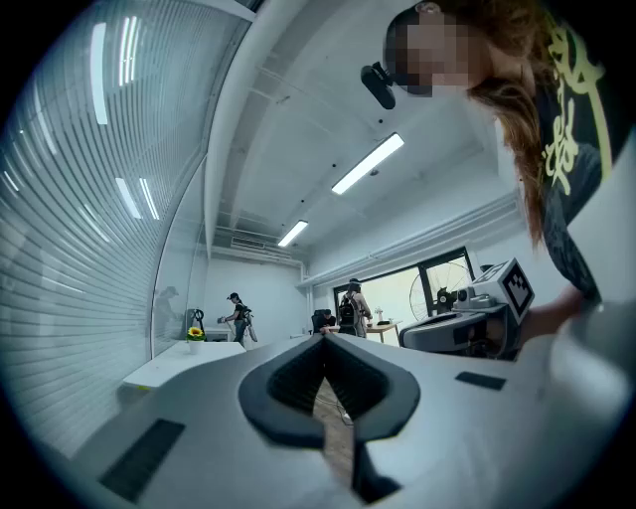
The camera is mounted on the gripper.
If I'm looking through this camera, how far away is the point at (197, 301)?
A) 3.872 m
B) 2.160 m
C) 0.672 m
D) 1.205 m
B)
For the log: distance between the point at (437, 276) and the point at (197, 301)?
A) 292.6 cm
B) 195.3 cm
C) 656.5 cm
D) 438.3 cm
D)
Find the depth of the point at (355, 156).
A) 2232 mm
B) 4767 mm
A)
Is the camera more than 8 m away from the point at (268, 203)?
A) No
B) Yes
A)
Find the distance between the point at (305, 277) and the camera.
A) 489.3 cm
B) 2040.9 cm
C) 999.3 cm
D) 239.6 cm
A)
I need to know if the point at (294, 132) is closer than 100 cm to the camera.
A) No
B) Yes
A)
